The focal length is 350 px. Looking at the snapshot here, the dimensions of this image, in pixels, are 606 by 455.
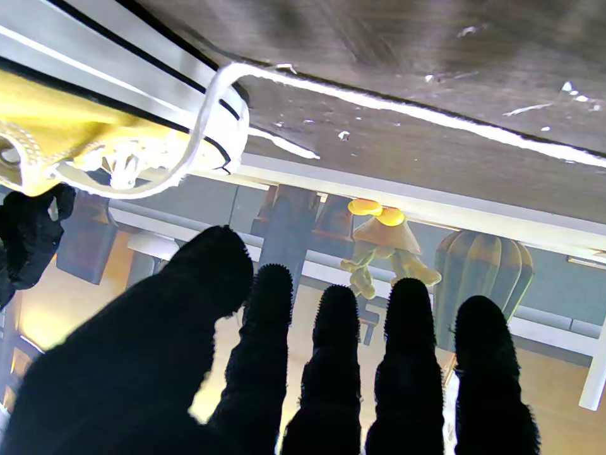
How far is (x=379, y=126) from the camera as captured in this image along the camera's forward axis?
209 millimetres

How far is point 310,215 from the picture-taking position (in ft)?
1.826

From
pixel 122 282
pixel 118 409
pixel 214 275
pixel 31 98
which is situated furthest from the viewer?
pixel 122 282

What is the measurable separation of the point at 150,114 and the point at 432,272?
424mm

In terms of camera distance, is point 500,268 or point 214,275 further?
point 500,268

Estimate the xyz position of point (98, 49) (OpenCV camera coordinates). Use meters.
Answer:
(-0.065, -0.057, 0.118)

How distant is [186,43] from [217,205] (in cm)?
48.8

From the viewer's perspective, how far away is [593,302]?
1.286 feet

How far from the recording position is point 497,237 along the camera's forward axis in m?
0.439

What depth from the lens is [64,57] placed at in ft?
0.359

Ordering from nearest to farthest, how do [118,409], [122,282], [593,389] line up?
[118,409]
[593,389]
[122,282]

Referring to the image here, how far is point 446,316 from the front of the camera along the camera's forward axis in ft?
1.518

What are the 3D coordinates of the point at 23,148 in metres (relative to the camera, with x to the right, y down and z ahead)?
(-0.091, -0.026, 0.120)

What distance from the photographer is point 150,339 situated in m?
0.062

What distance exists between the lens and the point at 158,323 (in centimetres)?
6.4

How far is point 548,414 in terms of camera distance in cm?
40.8

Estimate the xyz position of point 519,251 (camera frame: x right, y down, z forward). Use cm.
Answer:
(28.3, 3.1, 42.9)

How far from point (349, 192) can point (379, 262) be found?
11.5cm

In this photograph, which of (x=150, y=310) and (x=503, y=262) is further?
(x=503, y=262)

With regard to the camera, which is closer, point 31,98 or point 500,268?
point 31,98

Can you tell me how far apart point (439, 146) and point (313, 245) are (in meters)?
0.348

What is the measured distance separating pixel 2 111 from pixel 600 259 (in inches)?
20.95

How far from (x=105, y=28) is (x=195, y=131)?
4.8cm
